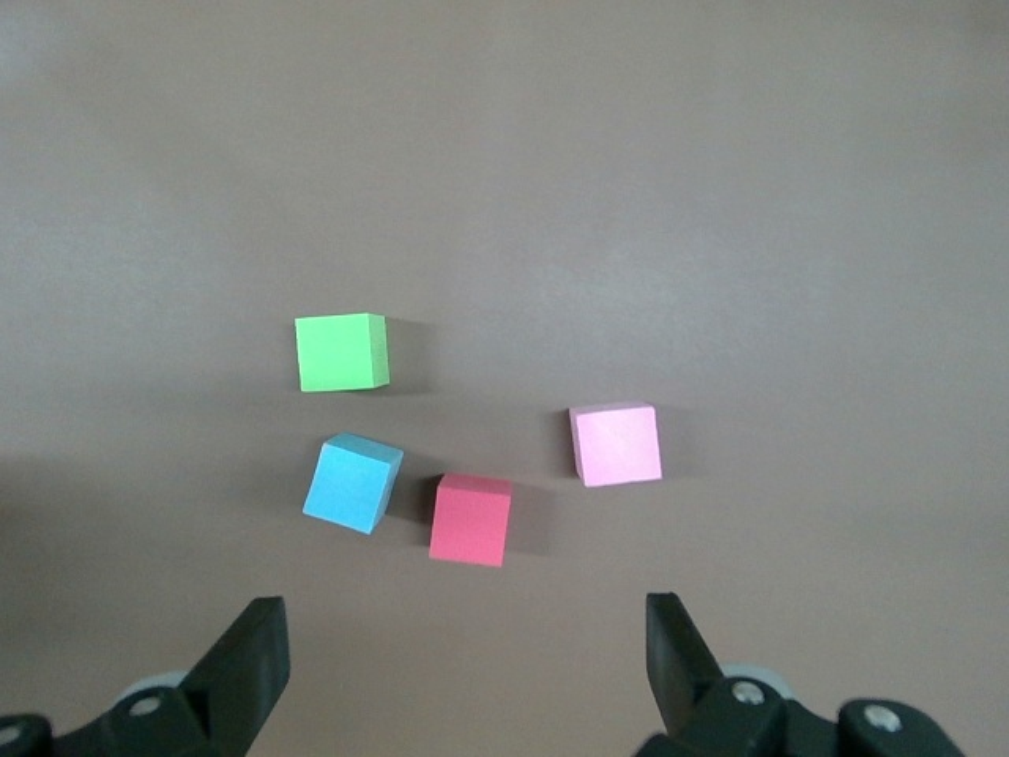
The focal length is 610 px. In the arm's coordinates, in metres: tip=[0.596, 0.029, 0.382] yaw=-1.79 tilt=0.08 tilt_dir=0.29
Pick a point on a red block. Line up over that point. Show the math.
Red block: at (470, 518)
Spot straight below the gripper: (508, 426)
Offset right in the image: about -0.030 m
Offset up in the image: about -0.067 m
Image right, in the arm's axes = (cos(yaw), sin(yaw)) = (cos(-1.79), sin(-1.79)) = (-0.217, -0.976)
Image up, in the arm's axes = (-sin(yaw), cos(yaw)) = (0.976, -0.217)
Move = offset right * image right + offset up * image up = -0.030 * (-0.217, -0.976) + (-0.067) * (0.976, -0.217) = (-0.059, 0.044) m
Goal = tip + move = (0.596, 0.029) + (-0.059, 0.044) = (0.537, 0.073) m
Distance to move = sqrt((-0.059)^2 + 0.044^2) = 0.074 m
Lined up before the move (within 0.02 m)? 0.074 >= 0.02, so no
